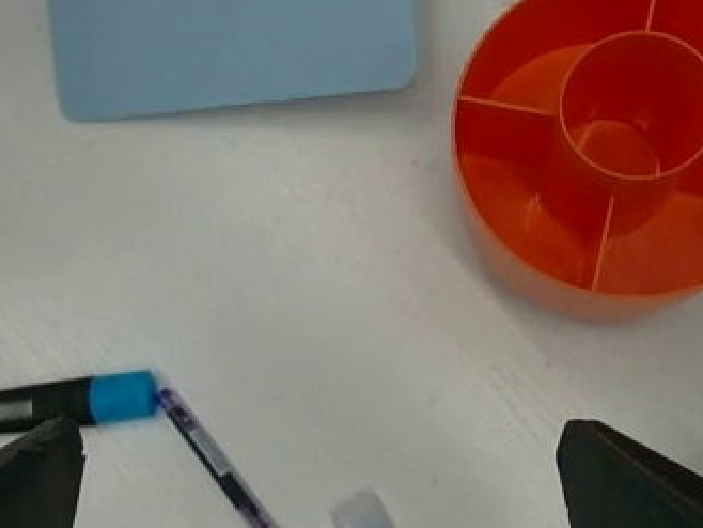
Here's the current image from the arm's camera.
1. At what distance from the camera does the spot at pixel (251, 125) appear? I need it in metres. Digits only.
0.484
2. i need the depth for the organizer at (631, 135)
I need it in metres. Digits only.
0.425
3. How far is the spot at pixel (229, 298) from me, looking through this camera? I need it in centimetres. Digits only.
46.4
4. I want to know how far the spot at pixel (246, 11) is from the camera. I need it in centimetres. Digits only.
47.2
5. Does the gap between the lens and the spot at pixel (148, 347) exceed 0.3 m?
Yes.
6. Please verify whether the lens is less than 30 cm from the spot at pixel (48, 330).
No.
